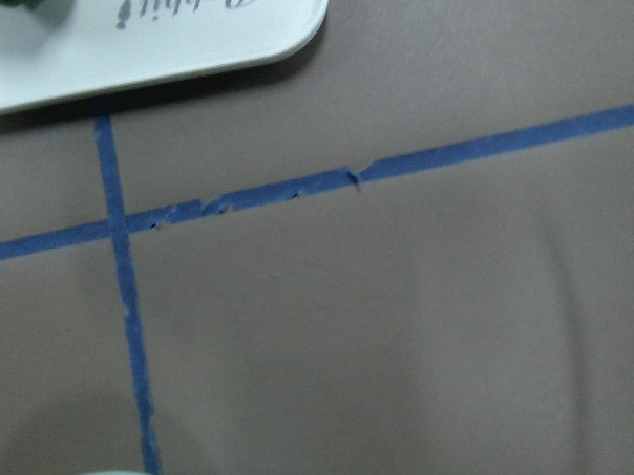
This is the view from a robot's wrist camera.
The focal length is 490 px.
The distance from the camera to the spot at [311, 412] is 24.1 cm.
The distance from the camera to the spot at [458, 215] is 23.4 cm.
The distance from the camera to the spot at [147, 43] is 25.5 cm.
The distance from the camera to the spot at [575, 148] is 22.8 cm.
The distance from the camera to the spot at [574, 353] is 22.5 cm.
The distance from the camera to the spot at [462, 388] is 23.1 cm.
